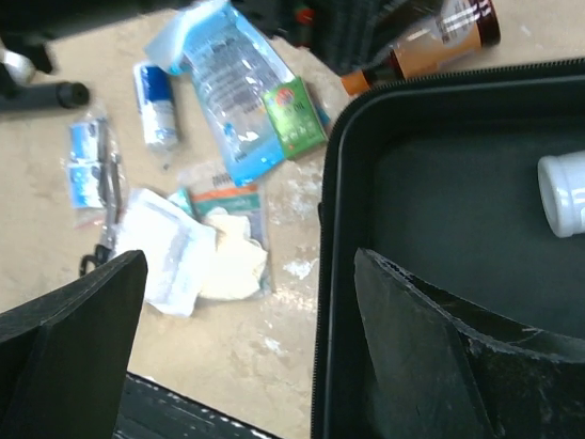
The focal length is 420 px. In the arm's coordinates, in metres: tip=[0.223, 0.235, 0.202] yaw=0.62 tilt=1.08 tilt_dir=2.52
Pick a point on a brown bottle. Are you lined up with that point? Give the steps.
Brown bottle: at (464, 27)
Spot straight below the gripper: (379, 259)
Gap right in the picture ~ 0.067 m
Gap up in the picture ~ 0.138 m
Picture right, in the arm's axes = (cos(yaw), sin(yaw)) = (cos(0.62), sin(0.62)) = (0.814, 0.581)
Picture up, in the arm's axes = (-sin(yaw), cos(yaw)) = (-0.581, 0.814)
Move = gap right * picture right + gap up * picture up = 0.067 * (0.814, 0.581) + 0.138 * (-0.581, 0.814) = (-0.026, 0.151) m
Goal = tip + move = (0.223, 0.235) + (-0.026, 0.151) = (0.197, 0.386) m
Length of the move = sqrt((-0.026)**2 + 0.151**2) = 0.153 m
Lined up (within 0.02 m)? 0.153 >= 0.02, so no
